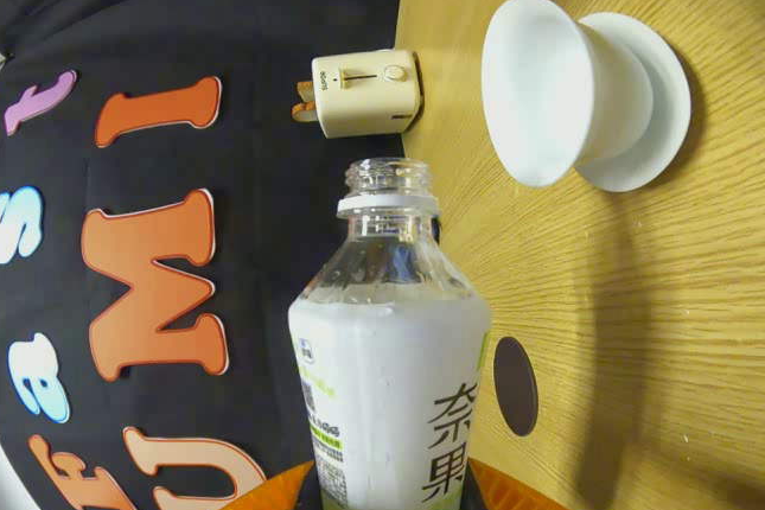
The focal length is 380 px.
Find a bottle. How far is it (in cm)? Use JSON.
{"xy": [388, 313], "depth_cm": 8.4}
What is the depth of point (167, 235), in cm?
61.5
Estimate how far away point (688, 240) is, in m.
0.115
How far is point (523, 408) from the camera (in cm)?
29.2
